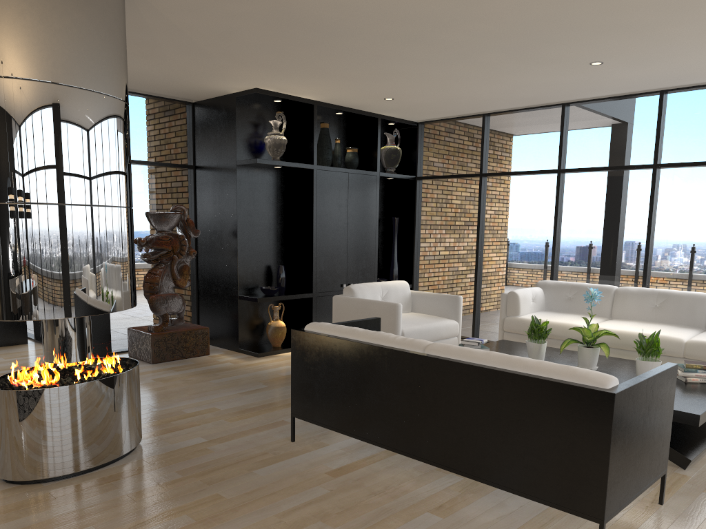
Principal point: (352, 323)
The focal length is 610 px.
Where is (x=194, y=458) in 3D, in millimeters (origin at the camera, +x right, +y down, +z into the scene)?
(-954, 818, 3668)

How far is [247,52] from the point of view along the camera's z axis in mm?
4799

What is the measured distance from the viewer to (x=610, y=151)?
20.6 ft

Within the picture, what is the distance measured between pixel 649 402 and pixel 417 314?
340 cm

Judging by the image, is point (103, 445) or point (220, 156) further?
point (220, 156)

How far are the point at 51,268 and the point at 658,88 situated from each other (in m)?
5.61

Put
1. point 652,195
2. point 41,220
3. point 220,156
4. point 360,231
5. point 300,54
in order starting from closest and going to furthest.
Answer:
point 41,220
point 300,54
point 652,195
point 220,156
point 360,231

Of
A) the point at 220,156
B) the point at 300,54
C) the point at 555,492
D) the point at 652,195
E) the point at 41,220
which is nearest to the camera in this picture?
the point at 555,492

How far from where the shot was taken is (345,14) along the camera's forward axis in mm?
3896

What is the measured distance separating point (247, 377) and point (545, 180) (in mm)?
3938

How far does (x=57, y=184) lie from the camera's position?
310 cm

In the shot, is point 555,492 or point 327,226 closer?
point 555,492

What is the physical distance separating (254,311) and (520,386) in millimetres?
4443

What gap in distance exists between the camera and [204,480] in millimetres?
3356

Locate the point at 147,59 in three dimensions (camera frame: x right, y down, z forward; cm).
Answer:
(-170, -219, 505)

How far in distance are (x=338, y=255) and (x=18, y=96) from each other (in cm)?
442

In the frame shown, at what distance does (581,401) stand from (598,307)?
3899 millimetres

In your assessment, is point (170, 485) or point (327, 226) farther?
point (327, 226)

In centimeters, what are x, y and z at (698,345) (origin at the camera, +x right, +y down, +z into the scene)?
(284, 19, 501)

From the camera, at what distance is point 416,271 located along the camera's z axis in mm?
8177

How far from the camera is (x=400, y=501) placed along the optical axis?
3137mm

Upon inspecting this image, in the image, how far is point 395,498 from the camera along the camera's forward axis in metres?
3.18

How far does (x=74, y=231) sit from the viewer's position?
3188mm
